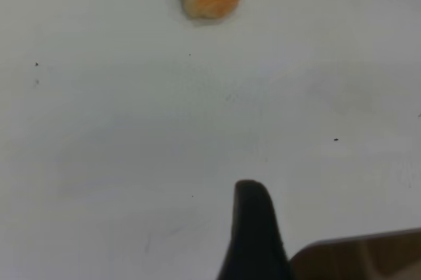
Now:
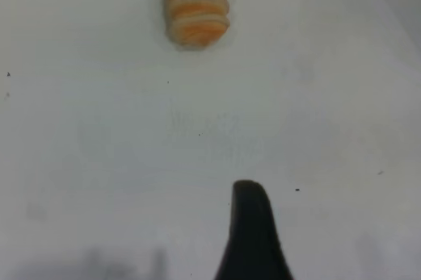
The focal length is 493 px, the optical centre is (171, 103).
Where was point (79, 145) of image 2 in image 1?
[109, 120]
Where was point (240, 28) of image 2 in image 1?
[253, 1]
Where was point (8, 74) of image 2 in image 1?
[36, 63]
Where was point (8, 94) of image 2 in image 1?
[37, 81]
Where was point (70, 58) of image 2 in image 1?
[93, 44]
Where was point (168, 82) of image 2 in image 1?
[189, 55]
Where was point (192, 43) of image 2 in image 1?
[208, 14]
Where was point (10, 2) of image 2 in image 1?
[33, 2]
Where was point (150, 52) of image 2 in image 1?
[169, 30]
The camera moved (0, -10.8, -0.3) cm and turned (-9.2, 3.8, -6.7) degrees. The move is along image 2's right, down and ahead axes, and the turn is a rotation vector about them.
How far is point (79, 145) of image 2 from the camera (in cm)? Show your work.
In image 1: (109, 120)
Lens distortion: small
Corrected for the turn = (109, 120) rotated by (9.2, -3.8, 6.7) degrees = (78, 31)
Shift in y = 31 - 145 = -114 px
Pixels from centre = 31 - 103 = -72 px
Depth = (focal length * move down - pixels from centre * move ahead) / shift = (493 * (-10.8) - (-72) * (-0.3)) / (-114) = (-5324.4 - 21.6) / (-114) = -5346 / (-114) = 46.9 cm
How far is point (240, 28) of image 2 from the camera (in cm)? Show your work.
In image 1: (253, 1)
Lens distortion: small
Corrected for the turn = (253, 1) rotated by (9.2, -3.8, 6.7) degrees = (239, -75)
Shift in y = -75 - 28 = -103 px
Pixels from centre = -75 - 103 = -178 px
Depth = (focal length * move down - pixels from centre * move ahead) / shift = (493 * (-10.8) - (-178) * (-0.3)) / (-103) = (-5324.4 - 53.4) / (-103) = -5377.8 / (-103) = 52.2 cm
